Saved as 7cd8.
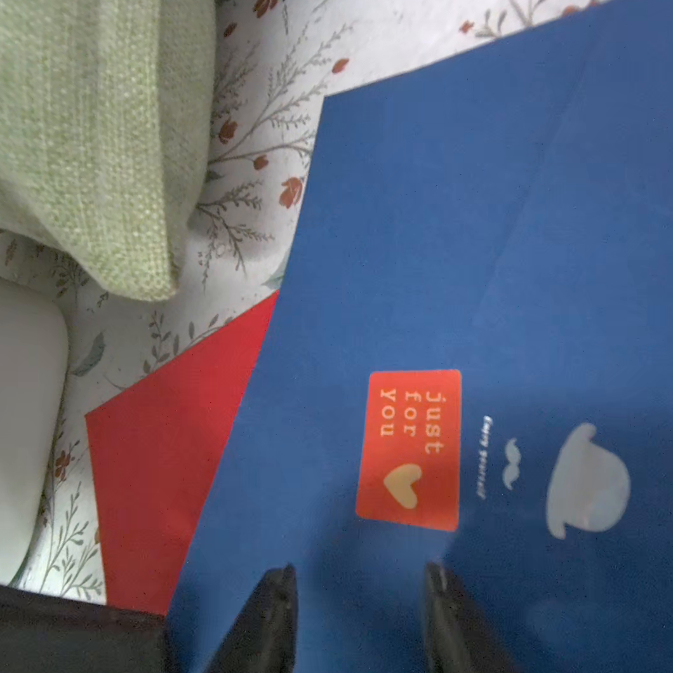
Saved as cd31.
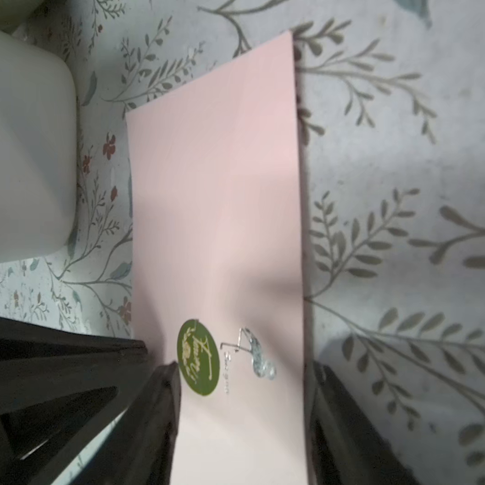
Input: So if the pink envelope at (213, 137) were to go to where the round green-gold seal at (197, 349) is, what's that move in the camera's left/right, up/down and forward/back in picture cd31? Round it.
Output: 1 cm left; 9 cm down; 0 cm forward
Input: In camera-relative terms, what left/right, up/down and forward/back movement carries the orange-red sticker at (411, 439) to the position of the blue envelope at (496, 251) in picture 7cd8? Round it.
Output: 2 cm right; 5 cm up; 0 cm forward
